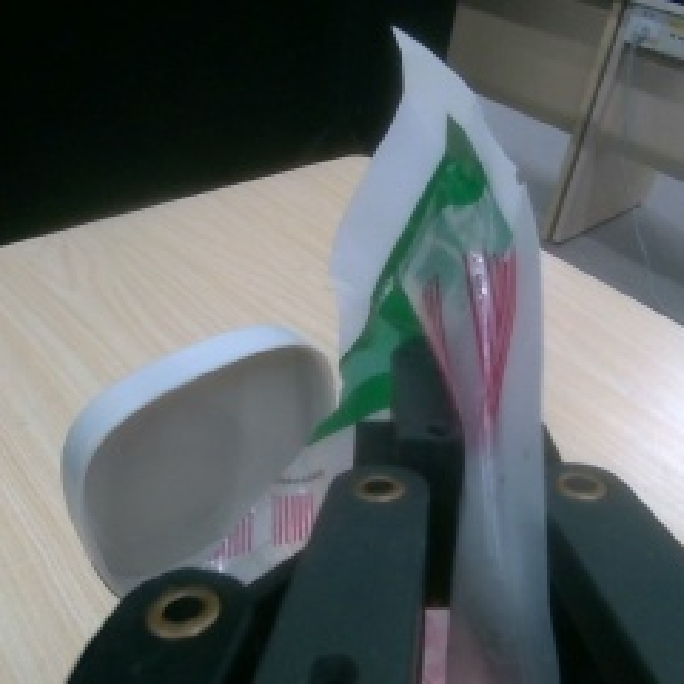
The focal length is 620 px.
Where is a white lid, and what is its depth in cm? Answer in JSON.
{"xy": [186, 440], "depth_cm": 15.0}
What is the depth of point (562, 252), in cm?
194.8
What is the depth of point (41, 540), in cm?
29.7
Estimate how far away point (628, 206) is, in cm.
214.5
